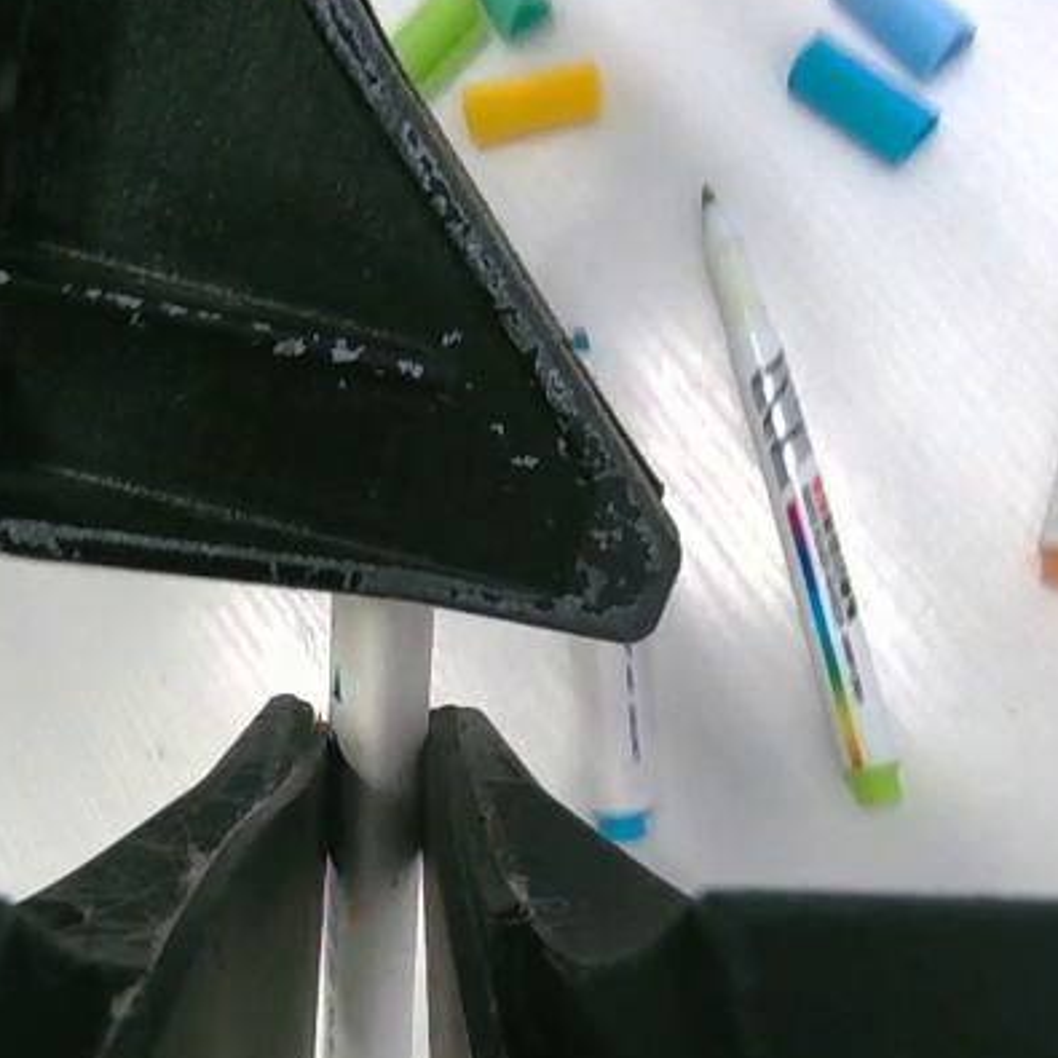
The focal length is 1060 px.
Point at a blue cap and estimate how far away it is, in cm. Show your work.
Location: (834, 81)
Edge pixels: (799, 59), (921, 142)
Size in the image = sqrt((921 - 799)^2 + (142 - 59)^2) = 148 px
Actual size ≈ 3.1 cm
Depth = focal length * actual size / size in the image = 1060 * 3.1 / 148 = 22.2 cm
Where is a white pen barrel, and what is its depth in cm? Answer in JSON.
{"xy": [381, 638], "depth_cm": 13.0}
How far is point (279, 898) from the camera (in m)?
0.090
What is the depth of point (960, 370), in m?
0.212
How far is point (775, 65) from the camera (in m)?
0.225
